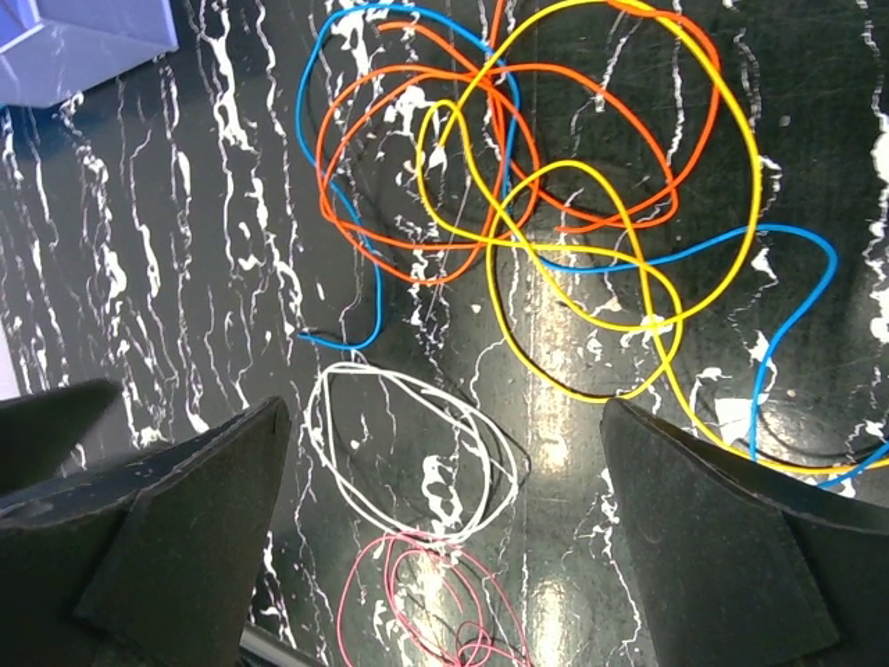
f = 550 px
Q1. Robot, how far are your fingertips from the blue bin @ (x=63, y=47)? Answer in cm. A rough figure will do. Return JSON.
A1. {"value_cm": 32}

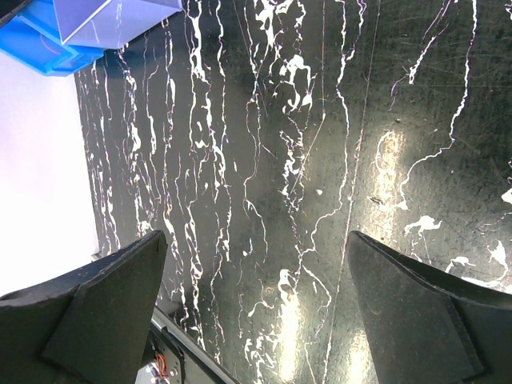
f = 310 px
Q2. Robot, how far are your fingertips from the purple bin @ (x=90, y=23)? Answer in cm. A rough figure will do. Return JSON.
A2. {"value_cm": 33}

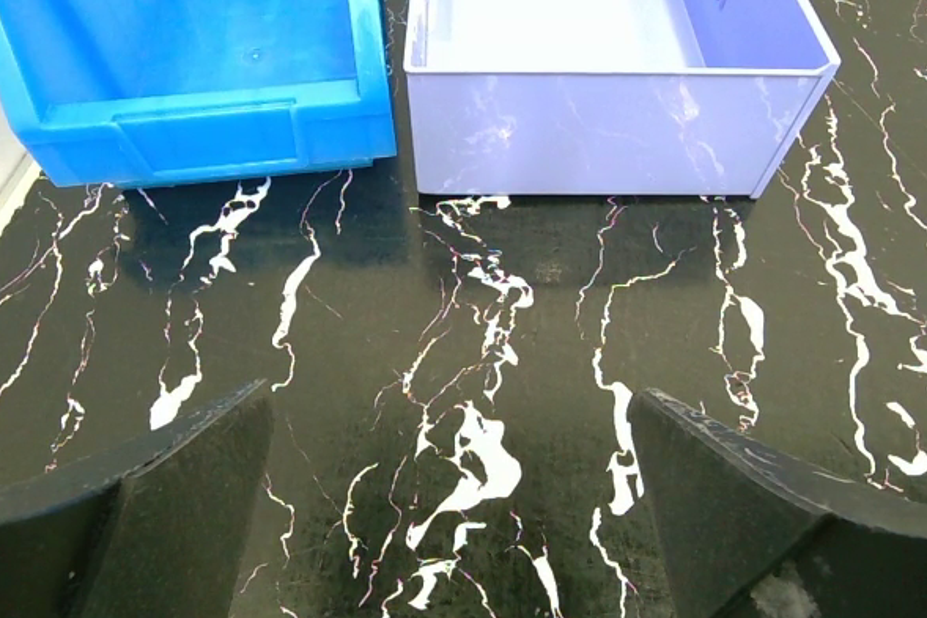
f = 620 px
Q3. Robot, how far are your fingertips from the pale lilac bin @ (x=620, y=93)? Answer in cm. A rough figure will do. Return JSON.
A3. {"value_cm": 16}

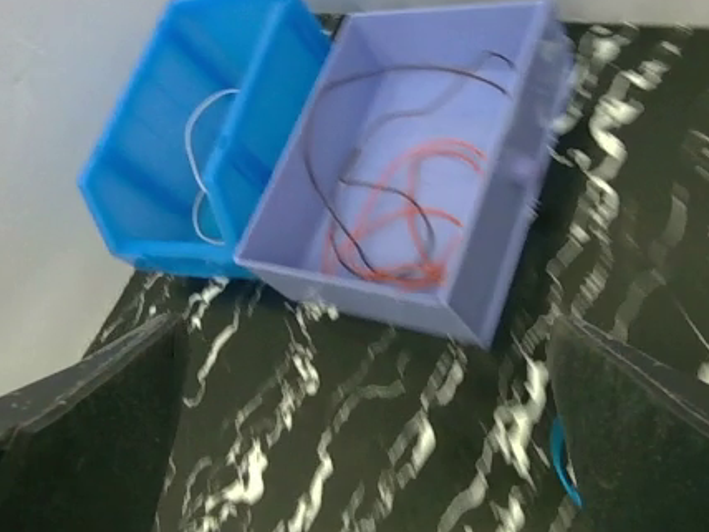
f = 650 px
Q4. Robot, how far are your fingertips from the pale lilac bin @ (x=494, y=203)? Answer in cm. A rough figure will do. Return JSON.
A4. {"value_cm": 26}

